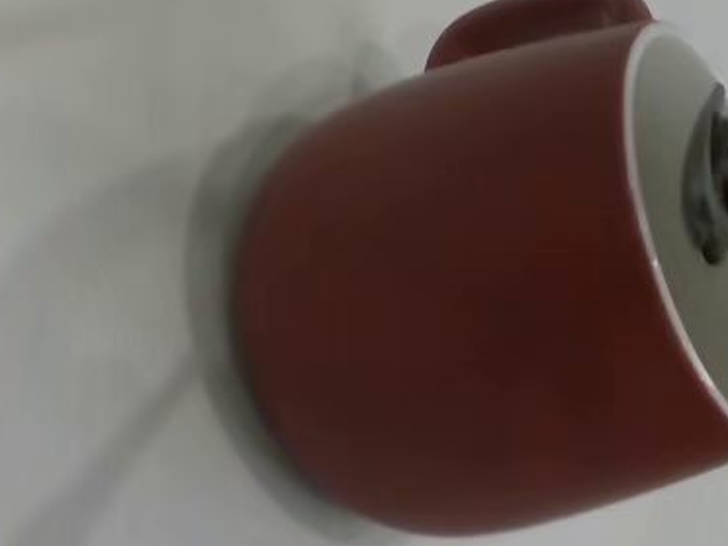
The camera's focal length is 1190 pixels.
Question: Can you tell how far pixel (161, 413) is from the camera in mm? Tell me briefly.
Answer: I'd estimate 215 millimeters.

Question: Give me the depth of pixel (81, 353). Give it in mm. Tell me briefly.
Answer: 205 millimeters.

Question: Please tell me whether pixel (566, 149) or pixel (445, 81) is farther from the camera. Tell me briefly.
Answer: The more distant is pixel (445, 81).

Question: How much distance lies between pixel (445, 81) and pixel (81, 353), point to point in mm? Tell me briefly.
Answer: ~83 millimeters

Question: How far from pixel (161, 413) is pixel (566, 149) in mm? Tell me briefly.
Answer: Approximately 85 millimeters.

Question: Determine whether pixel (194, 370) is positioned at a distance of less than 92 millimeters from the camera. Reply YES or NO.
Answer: NO

